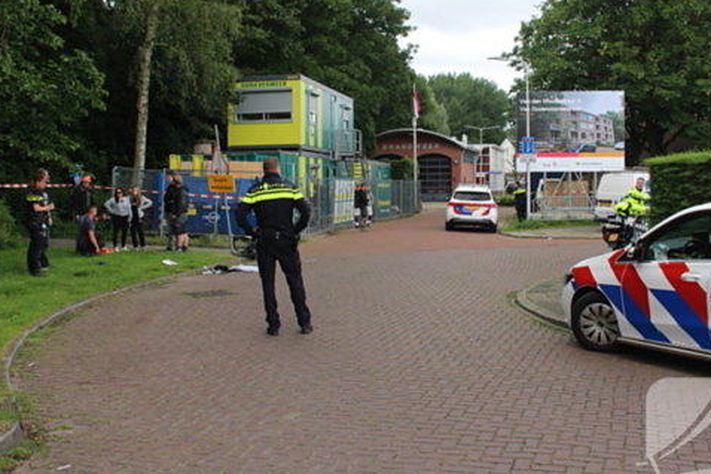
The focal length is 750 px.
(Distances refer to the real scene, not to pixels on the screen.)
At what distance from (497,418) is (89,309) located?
6815mm

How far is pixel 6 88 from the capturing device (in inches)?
469

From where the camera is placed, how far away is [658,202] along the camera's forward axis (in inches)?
589

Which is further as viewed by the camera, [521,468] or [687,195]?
[687,195]

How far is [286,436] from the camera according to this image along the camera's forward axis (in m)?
5.22

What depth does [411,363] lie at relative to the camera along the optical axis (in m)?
7.30

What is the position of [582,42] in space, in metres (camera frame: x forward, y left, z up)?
(35.16, -10.82, 9.29)

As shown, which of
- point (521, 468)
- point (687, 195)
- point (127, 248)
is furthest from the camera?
point (127, 248)

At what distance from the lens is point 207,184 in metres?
20.7

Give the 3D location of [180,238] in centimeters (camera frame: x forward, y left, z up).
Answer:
(1712, 399, -3)

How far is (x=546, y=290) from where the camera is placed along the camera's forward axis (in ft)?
38.7

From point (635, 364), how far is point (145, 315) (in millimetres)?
6147

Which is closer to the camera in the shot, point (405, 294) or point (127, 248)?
point (405, 294)

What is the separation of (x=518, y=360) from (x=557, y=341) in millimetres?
1164

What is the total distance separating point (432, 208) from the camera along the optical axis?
56.0m

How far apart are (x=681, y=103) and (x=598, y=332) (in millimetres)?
28218

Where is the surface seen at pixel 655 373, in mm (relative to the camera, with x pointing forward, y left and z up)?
(6875, -2729, -1242)

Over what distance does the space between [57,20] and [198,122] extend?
17.6 metres

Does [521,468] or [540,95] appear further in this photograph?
[540,95]

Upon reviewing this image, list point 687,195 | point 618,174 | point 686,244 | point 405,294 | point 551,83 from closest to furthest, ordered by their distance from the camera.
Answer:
point 686,244
point 405,294
point 687,195
point 618,174
point 551,83

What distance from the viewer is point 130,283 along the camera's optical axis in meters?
12.6

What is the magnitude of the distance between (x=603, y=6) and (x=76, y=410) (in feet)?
110

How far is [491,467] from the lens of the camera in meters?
4.60
